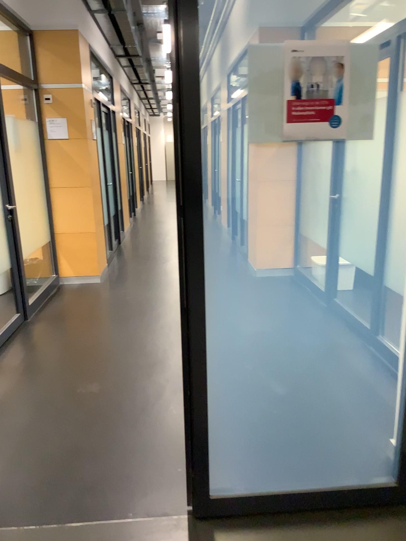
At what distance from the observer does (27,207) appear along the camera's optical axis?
3.88m

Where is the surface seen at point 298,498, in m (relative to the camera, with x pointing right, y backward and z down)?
(0.38, -1.79, 0.94)

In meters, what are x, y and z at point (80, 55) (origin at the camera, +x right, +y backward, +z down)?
(-1.24, -4.55, -2.13)

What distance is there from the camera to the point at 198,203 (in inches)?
58.5

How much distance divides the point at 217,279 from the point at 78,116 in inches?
147

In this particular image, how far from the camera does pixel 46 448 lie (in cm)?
224

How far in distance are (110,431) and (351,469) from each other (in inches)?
48.3

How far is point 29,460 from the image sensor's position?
7.04 ft

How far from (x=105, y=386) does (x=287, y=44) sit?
2208mm

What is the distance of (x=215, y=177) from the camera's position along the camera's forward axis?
1477 mm

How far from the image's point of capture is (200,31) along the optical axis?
4.46 feet

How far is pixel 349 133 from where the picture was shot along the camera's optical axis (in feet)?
4.69

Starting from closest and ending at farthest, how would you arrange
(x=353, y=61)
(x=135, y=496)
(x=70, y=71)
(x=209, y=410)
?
(x=353, y=61) → (x=209, y=410) → (x=135, y=496) → (x=70, y=71)

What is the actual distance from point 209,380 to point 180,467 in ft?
2.33

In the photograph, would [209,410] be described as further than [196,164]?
Yes

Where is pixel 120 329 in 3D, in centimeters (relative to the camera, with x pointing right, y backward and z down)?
(-68, -371, 54)

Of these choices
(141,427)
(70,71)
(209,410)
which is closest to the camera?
(209,410)

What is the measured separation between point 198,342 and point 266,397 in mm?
344

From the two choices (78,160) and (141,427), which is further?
(78,160)

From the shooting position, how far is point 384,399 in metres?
1.68

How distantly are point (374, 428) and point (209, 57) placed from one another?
1464 mm

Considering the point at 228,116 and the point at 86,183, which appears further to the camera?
the point at 86,183

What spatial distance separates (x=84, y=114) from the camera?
4.62 meters
